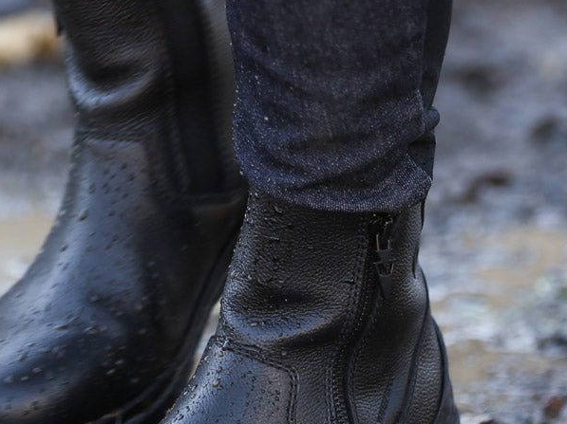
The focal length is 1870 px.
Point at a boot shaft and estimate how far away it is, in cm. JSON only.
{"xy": [157, 60], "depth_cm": 103.1}
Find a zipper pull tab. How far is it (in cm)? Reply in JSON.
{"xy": [383, 251], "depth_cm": 91.0}
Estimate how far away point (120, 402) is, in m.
1.01
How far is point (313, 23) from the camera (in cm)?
83.6
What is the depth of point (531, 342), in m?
1.37
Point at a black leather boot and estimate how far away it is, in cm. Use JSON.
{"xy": [115, 231], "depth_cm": 103.2}
